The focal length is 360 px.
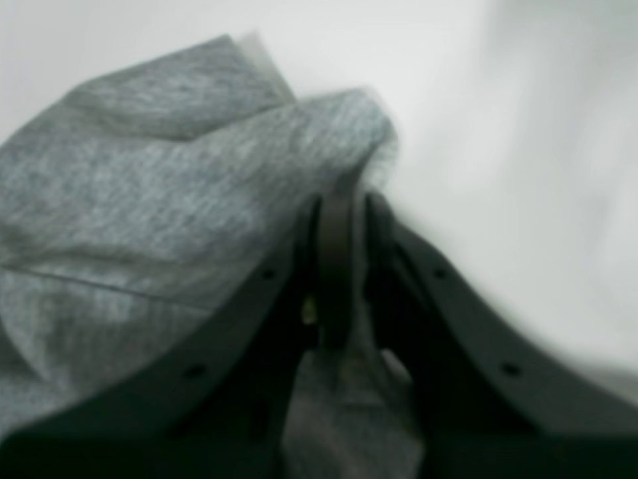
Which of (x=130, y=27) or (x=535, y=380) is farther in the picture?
(x=130, y=27)

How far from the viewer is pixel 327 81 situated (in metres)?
0.136

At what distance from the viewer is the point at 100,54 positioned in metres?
0.159

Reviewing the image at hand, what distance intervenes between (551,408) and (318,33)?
13.8 cm

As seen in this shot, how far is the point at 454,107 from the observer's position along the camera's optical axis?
121 mm

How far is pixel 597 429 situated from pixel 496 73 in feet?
0.362

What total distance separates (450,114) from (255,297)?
0.300 ft

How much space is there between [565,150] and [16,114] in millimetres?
220

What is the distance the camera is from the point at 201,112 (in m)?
0.136

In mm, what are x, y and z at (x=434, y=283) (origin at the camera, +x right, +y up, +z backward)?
(25, -9, -77)

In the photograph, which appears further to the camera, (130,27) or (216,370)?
(130,27)

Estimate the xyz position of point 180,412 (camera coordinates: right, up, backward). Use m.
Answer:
(-0.019, -0.024, -0.052)

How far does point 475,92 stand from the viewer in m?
0.119

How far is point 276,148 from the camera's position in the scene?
0.123m

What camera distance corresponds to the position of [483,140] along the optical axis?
11.9 centimetres

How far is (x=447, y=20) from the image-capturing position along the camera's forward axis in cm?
11.9

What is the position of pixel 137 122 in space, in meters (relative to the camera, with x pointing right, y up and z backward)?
(-0.066, 0.043, -0.141)

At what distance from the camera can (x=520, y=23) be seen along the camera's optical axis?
0.365 ft

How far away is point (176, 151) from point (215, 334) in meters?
0.083

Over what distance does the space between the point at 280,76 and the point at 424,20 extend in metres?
0.056
